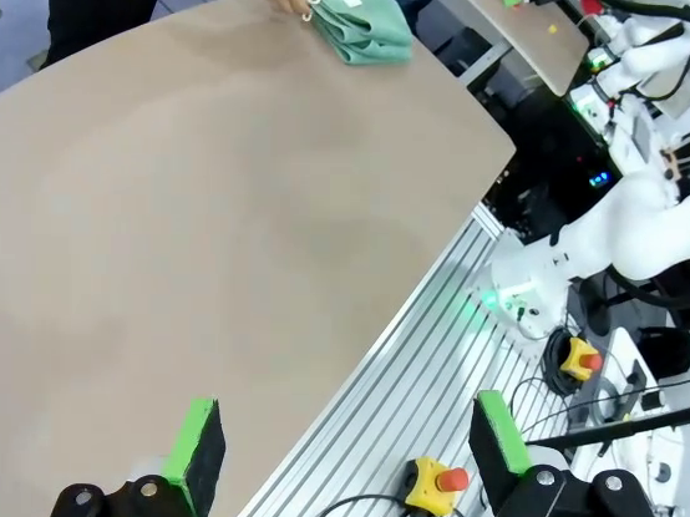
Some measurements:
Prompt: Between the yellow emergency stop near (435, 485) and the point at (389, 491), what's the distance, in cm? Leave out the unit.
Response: 7.6

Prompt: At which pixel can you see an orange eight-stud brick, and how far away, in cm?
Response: No orange eight-stud brick in this image.

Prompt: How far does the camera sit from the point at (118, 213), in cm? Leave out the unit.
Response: 47.8

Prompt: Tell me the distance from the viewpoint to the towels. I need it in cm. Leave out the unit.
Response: 80.5

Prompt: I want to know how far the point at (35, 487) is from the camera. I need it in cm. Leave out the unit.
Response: 32.6

